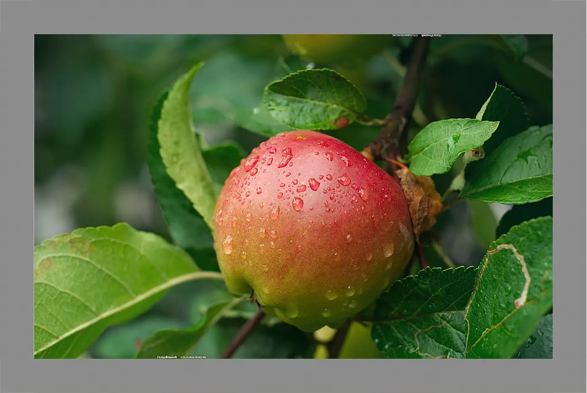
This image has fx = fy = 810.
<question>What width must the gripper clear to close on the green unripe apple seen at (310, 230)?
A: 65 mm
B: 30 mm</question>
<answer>A</answer>
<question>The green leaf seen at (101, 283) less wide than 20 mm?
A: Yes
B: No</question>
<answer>B</answer>
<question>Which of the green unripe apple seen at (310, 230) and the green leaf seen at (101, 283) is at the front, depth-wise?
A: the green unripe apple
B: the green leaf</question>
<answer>A</answer>
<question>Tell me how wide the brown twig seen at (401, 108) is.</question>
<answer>8 mm</answer>
